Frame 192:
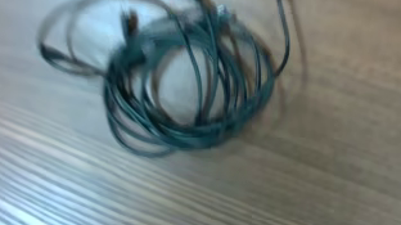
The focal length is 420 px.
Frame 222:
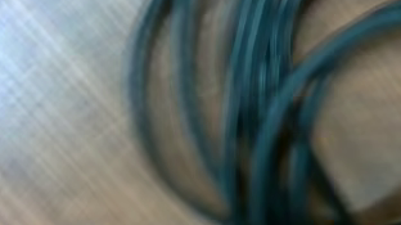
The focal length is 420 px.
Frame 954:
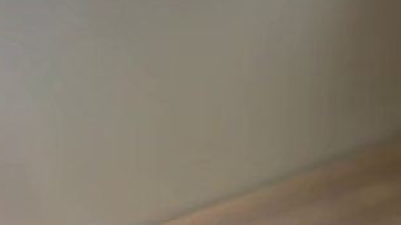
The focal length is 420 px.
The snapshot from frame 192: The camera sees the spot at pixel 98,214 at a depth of thirty-nine centimetres.
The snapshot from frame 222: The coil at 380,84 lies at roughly ten centimetres from the camera.
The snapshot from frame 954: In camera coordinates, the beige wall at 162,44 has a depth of eighty-four centimetres.
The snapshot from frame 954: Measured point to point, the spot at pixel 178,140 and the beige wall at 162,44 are twenty-one centimetres apart.
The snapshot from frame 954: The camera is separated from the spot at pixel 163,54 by eighty-five centimetres.
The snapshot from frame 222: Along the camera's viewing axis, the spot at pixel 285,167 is eleven centimetres out.
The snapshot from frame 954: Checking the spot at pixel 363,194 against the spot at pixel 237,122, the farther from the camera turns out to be the spot at pixel 237,122.
